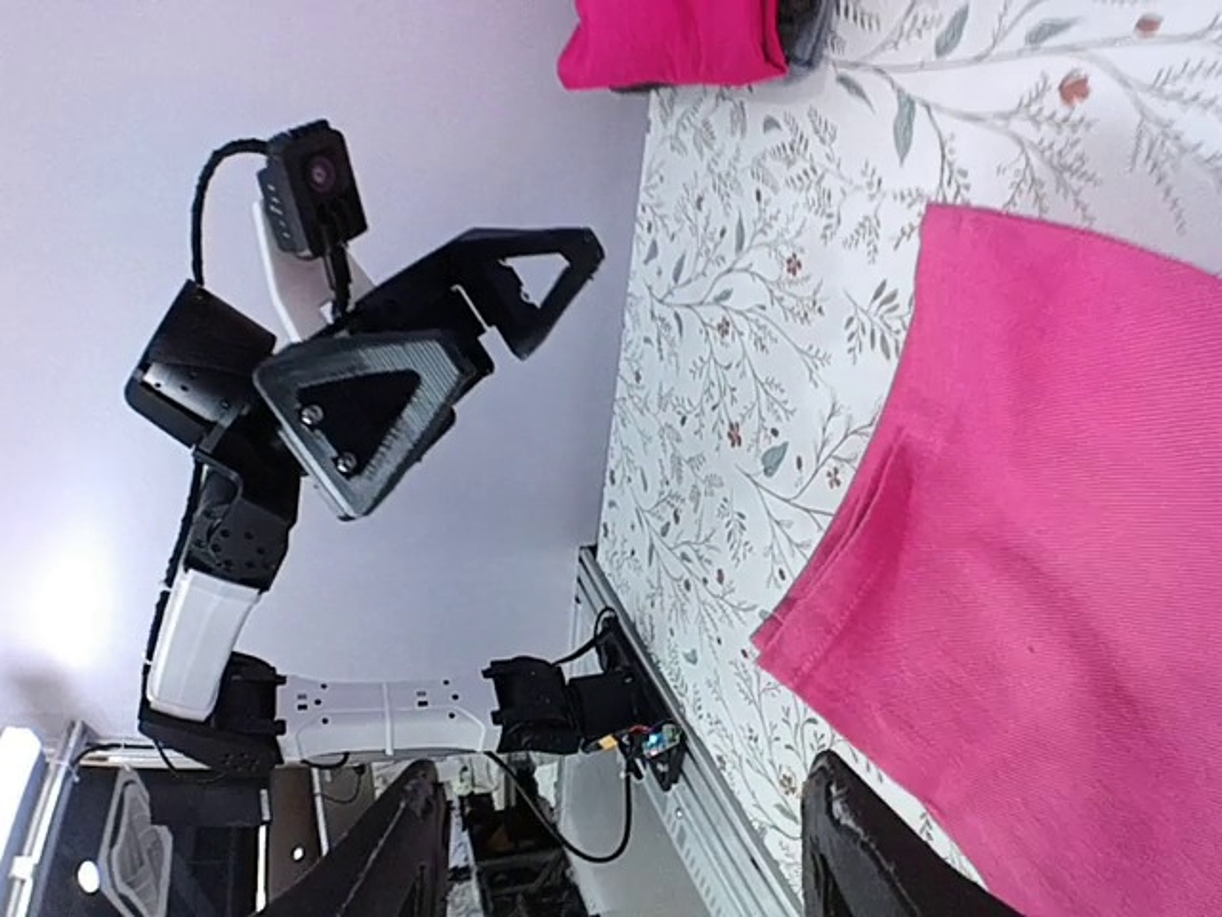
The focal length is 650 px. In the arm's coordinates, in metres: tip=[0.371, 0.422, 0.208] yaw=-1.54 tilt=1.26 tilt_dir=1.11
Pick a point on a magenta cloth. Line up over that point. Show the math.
Magenta cloth: pixel (999, 619)
Where the gripper would land: (1170, 604)
Error right in the picture ≈ -0.058 m
Error up in the picture ≈ -0.007 m
Picture right, in the arm's axes = (cos(yaw), sin(yaw)) = (cos(-1.54), sin(-1.54)) = (0.031, -1.000)
Picture up, in the arm's axes = (-sin(yaw), cos(yaw)) = (1.000, 0.031)
Move = error right × picture right + error up × picture up = -0.058 × (0.031, -1.000) + (-0.007) × (1.000, 0.031) = (-0.009, 0.058) m
New position = tip + move = (0.371, 0.422) + (-0.009, 0.058) = (0.362, 0.480) m
Length of the move = √((-0.009)² + 0.058²) = 0.059 m
Lined up already (within 0.02 m)? 0.059 ≥ 0.02, so no
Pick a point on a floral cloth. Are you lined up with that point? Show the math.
Floral cloth: pixel (1066, 109)
Where the gripper would land: (1170, 604)
Error right in the picture ≈ -0.020 m
Error up in the picture ≈ 0.183 m
Picture right, in the arm's axes = (cos(yaw), sin(yaw)) = (cos(-1.54), sin(-1.54)) = (0.031, -1.000)
Picture up, in the arm's axes = (-sin(yaw), cos(yaw)) = (1.000, 0.031)
Move = error right × picture right + error up × picture up = -0.020 × (0.031, -1.000) + 0.183 × (1.000, 0.031) = (0.182, 0.026) m
New position = tip + move = (0.371, 0.422) + (0.182, 0.026) = (0.553, 0.448) m
Length of the move = √(0.182² + 0.026²) = 0.184 m
Lined up (within 0.02 m)? 0.184 ≥ 0.02, so no
